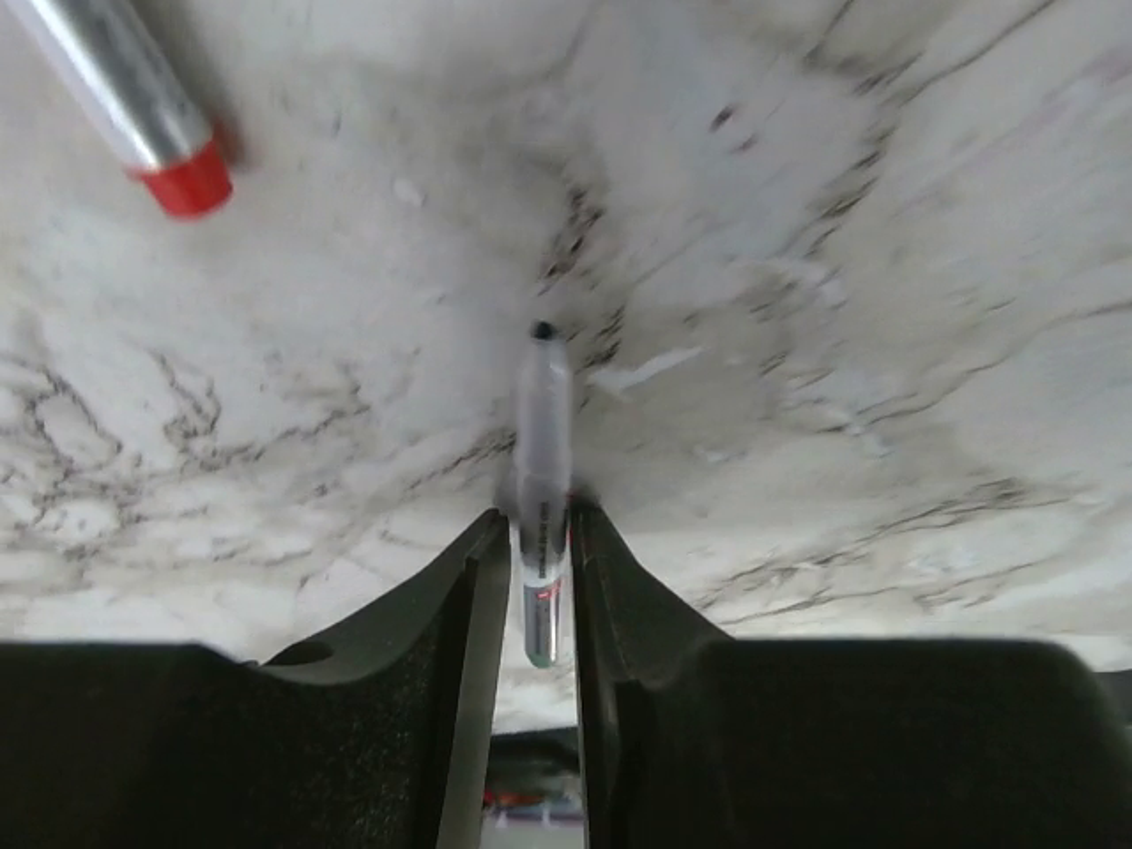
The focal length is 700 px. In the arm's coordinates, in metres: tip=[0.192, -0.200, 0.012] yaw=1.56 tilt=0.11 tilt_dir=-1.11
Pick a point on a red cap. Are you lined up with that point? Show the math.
Red cap: at (195, 186)
Going straight down, the gripper lands at: (539, 519)
Offset right in the image ≈ -0.036 m
Offset up in the image ≈ 0.084 m
Image right, in the arm's axes = (cos(yaw), sin(yaw)) = (cos(1.56), sin(1.56)) = (0.011, 1.000)
Image up, in the arm's axes = (-sin(yaw), cos(yaw)) = (-1.000, 0.011)
Move = offset right × image right + offset up × image up = -0.036 × (0.011, 1.000) + 0.084 × (-1.000, 0.011) = (-0.084, -0.035) m
New position = tip + move = (0.192, -0.200) + (-0.084, -0.035) = (0.108, -0.235) m
Length of the move = √((-0.084)² + (-0.035)²) = 0.091 m
Lined up (within 0.02 m)? 0.091 ≥ 0.02, so no
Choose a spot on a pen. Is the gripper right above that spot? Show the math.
Pen: at (543, 458)
Going straight down, the gripper lands at: (539, 519)
Offset right in the image ≈ 0.002 m
Offset up in the image ≈ 0.023 m
Image right, in the arm's axes = (cos(yaw), sin(yaw)) = (cos(1.56), sin(1.56)) = (0.011, 1.000)
Image up, in the arm's axes = (-sin(yaw), cos(yaw)) = (-1.000, 0.011)
Move = offset right × image right + offset up × image up = 0.002 × (0.011, 1.000) + 0.023 × (-1.000, 0.011) = (-0.023, 0.002) m
New position = tip + move = (0.192, -0.200) + (-0.023, 0.002) = (0.169, -0.198) m
Length of the move = √((-0.023)² + 0.002²) = 0.023 m
Lined up (within 0.02 m)? 0.023 ≥ 0.02, so no
